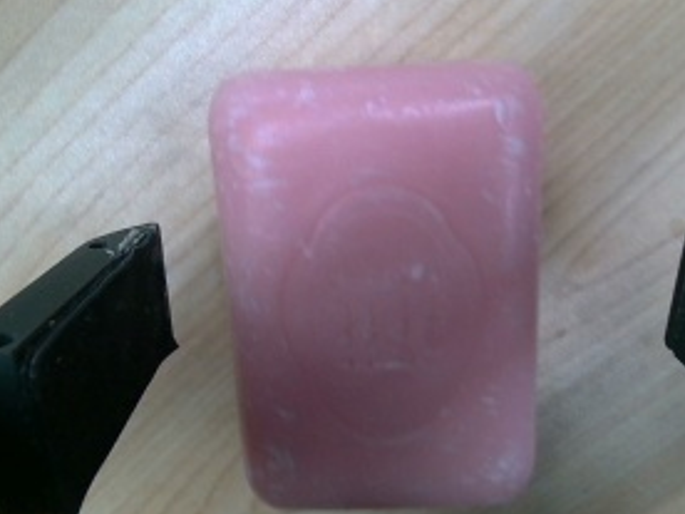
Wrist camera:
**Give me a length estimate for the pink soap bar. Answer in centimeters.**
7.3 cm

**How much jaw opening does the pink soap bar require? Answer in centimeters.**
4.9 cm

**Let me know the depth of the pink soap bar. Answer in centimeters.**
8.1 cm

